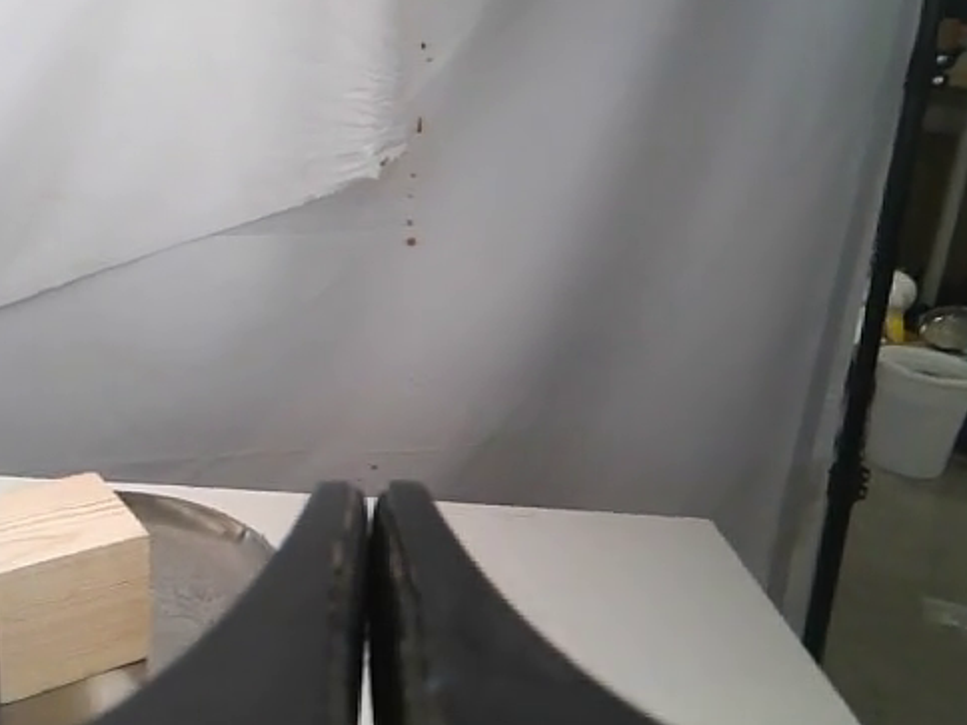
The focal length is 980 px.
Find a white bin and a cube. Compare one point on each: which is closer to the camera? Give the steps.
White bin: pixel (932, 406), depth: about 274.1 cm
Cube: pixel (52, 582), depth: about 50.7 cm
Compare the depths: 50.7 < 274.1
Closer: cube
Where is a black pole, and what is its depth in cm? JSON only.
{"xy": [876, 290], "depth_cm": 99.6}
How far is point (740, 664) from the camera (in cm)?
59.8
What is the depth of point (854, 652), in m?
1.966
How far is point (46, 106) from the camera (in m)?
0.931
